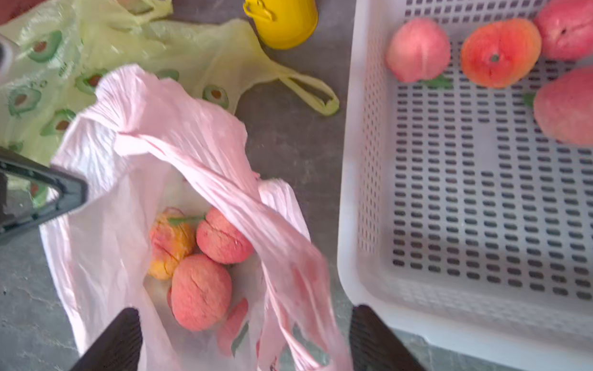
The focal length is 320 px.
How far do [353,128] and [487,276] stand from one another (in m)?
0.18

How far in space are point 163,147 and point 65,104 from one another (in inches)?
14.95

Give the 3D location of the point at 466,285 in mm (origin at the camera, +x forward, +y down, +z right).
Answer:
(348, 84, 154)

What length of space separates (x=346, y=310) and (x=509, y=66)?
0.28 metres

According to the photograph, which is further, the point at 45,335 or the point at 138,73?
the point at 45,335

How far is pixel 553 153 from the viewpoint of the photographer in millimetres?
367

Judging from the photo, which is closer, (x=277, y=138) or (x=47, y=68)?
(x=277, y=138)

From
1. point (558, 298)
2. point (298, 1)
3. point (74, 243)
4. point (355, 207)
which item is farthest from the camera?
point (298, 1)

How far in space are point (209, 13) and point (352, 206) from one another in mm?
413

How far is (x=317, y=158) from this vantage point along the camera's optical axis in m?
0.41

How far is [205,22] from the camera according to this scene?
19.77 inches

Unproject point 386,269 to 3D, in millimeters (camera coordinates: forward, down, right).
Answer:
(359, 76, 86)

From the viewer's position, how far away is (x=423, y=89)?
404 mm

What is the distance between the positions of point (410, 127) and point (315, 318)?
289 millimetres

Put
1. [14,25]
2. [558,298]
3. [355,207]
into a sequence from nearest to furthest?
[355,207], [558,298], [14,25]

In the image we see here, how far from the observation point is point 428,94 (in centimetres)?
40.5

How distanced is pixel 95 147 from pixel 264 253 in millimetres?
122

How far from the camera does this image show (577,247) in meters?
0.35

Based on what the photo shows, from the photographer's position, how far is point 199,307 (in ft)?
1.08

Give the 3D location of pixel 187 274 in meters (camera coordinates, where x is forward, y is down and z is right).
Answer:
(0.333, 0.085, -0.115)

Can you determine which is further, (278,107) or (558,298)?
(278,107)

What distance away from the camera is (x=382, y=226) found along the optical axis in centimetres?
37.0

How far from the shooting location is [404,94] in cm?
40.9
